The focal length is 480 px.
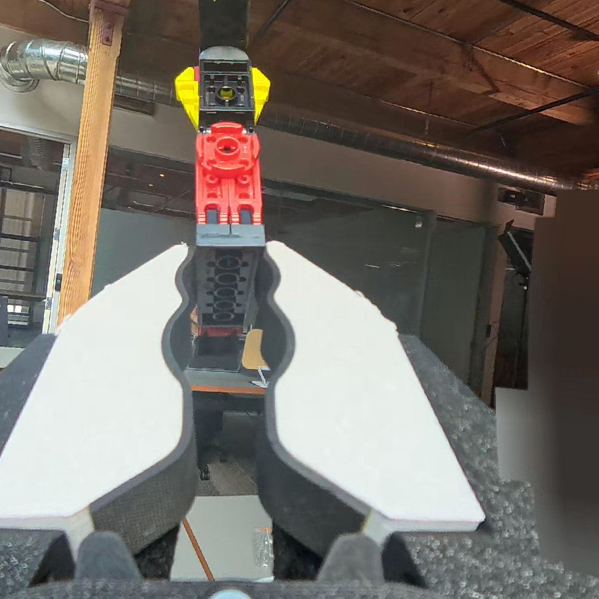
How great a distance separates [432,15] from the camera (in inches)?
147.09

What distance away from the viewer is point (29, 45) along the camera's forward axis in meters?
2.985

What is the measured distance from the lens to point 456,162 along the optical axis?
468.4 centimetres

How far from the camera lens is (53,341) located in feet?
0.278

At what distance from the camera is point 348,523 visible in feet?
0.221

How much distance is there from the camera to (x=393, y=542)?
65 mm

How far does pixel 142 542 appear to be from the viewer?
71mm

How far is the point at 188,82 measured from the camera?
14.5 centimetres

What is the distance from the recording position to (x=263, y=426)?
7.7 cm
